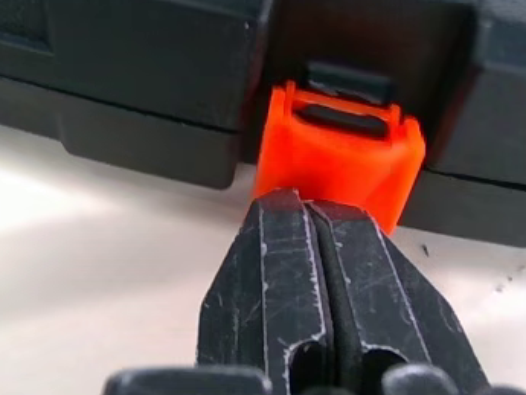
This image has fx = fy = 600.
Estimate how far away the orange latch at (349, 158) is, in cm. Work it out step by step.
True span ≈ 2.7 cm
Opposite edges: (261, 136), (417, 175)
Span in pixels = sqrt((417 - 261)^2 + (175 - 136)^2) = 161 px
Depth = focal length * true span / span in pixels = 600 * 2.7 / 161 = 10.1 cm
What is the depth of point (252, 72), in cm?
10.4
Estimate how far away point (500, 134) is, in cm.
10.4
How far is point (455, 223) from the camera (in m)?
0.13
